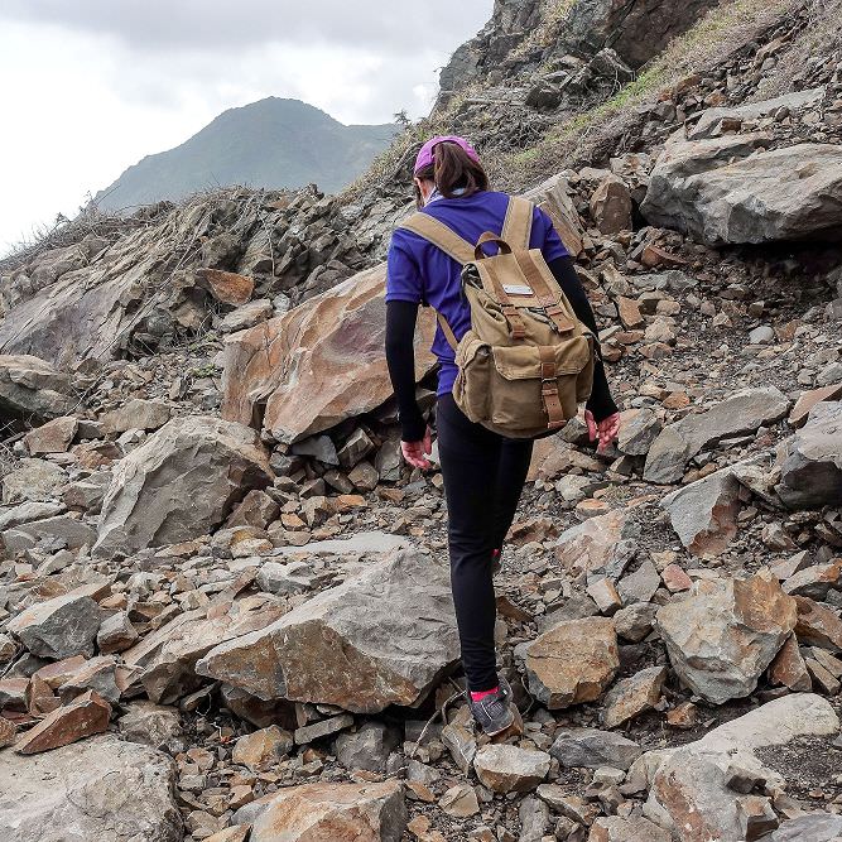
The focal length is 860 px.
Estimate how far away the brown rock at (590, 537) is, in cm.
365.4
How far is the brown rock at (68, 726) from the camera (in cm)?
290.0
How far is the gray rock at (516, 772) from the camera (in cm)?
246.5
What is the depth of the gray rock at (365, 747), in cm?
278.7
